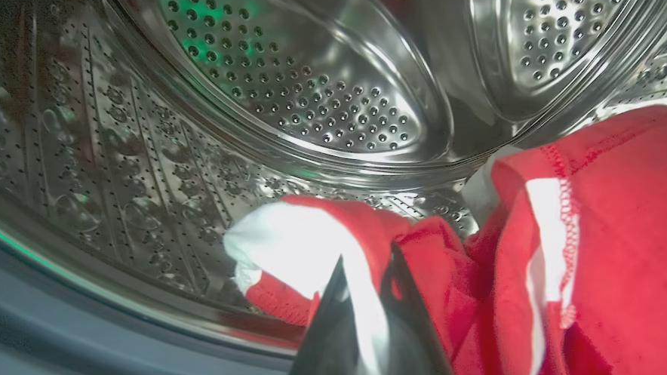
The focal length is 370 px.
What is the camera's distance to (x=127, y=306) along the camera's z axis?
17.5 centimetres

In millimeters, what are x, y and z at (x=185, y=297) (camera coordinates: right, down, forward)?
(-74, 56, 189)

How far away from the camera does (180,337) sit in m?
0.174

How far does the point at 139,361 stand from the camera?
0.522 ft

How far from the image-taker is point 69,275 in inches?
6.70

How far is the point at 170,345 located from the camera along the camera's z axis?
16.9 centimetres

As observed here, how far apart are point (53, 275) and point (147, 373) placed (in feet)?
0.196

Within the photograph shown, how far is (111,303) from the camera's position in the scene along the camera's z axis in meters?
0.172

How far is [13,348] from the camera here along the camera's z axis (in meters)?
0.136

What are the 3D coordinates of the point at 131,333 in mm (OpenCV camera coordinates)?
(-90, 66, 167)

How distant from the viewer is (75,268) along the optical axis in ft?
0.571

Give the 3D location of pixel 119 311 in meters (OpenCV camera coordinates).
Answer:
(-0.097, 0.057, 0.172)

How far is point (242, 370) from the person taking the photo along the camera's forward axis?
0.557ft
